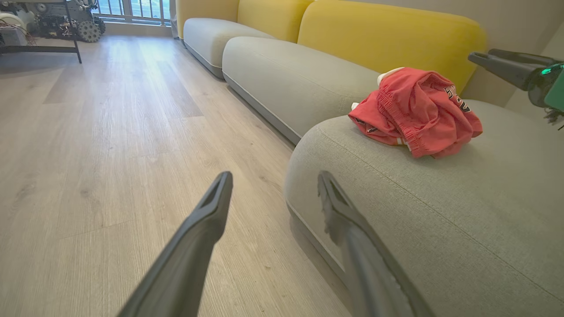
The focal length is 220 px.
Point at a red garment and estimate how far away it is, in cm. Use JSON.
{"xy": [414, 113], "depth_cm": 37.5}
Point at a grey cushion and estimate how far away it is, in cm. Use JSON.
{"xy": [463, 210], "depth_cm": 30.0}
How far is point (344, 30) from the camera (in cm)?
132.4
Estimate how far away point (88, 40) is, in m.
2.108
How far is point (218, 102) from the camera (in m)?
1.350
